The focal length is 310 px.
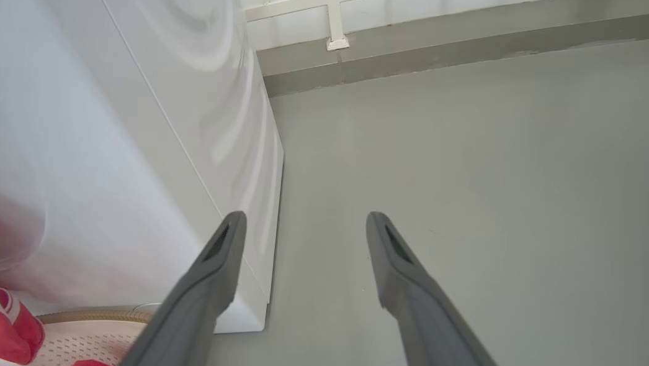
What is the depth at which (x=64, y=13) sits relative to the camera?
14.5 centimetres

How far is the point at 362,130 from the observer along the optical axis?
76.6cm

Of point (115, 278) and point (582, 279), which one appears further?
point (582, 279)

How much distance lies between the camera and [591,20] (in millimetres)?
854

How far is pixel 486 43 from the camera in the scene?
0.89 m

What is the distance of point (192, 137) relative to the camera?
0.28 meters

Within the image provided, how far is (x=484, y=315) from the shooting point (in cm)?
42.6

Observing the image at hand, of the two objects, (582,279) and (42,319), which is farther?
(582,279)

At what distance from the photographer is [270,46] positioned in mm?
1052

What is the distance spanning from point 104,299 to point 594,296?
2.042 ft

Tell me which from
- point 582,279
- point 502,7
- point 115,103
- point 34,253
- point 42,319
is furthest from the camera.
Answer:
point 502,7

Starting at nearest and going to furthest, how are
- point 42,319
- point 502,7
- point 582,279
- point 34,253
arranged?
point 34,253, point 42,319, point 582,279, point 502,7

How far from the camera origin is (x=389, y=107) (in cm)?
82.0

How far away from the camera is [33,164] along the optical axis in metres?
0.20

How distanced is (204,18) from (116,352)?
16.75 inches

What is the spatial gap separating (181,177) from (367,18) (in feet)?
3.35

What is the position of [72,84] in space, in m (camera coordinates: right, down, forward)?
(-0.149, -0.058, 0.161)

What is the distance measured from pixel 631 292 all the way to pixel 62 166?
648mm

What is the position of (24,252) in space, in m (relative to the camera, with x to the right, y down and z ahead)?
(-0.313, 0.074, 0.284)

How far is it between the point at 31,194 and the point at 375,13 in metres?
1.10

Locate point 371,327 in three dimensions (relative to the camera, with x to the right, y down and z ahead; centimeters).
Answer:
(6.5, 19.9, 43.3)

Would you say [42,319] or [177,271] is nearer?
[177,271]

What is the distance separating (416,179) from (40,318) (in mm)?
633
